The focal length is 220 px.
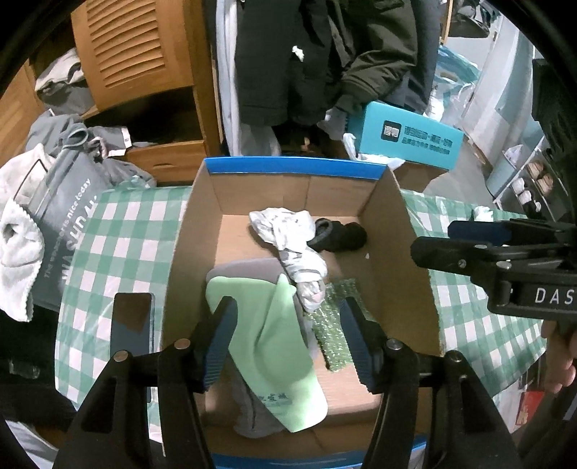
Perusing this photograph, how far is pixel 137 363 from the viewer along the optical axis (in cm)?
6.3

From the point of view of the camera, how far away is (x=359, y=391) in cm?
21.4

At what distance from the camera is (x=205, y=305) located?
0.242 m

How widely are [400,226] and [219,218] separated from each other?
0.791ft

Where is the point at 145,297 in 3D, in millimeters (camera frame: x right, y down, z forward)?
(-200, 76, 260)

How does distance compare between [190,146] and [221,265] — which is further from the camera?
[190,146]

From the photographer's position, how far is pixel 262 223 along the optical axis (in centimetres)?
25.9

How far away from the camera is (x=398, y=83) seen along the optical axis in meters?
0.381

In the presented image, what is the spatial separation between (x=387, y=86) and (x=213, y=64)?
1.617 ft

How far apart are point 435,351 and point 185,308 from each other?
0.231m

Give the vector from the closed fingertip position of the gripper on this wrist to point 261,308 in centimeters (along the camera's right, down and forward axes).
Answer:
(-2.6, 3.2, 8.8)

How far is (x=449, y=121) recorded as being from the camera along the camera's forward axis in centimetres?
44.9

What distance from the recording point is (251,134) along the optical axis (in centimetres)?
63.3

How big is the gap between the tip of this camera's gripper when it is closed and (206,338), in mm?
62

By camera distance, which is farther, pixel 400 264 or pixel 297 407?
pixel 400 264

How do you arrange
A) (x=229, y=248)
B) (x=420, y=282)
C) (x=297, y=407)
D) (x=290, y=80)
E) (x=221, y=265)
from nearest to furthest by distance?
1. (x=297, y=407)
2. (x=420, y=282)
3. (x=221, y=265)
4. (x=229, y=248)
5. (x=290, y=80)

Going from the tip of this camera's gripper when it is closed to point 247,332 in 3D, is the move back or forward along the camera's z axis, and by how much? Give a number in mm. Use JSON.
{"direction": "forward", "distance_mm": 65}

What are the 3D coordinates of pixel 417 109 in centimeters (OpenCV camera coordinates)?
(34.0, -34.9, 42.5)

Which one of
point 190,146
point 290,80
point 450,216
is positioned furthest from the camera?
point 190,146

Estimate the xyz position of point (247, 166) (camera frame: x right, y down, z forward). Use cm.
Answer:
(-4.7, -9.0, 24.6)

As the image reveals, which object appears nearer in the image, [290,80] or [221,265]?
[221,265]

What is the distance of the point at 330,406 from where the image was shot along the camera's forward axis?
0.672ft

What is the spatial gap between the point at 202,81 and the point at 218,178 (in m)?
0.474

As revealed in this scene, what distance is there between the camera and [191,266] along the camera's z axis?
0.209 metres

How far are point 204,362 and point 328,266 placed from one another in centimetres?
24.3

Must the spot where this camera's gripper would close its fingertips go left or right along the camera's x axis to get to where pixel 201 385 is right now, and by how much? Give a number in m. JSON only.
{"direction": "left", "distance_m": 0.029}

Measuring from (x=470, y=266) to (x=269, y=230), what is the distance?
0.682ft
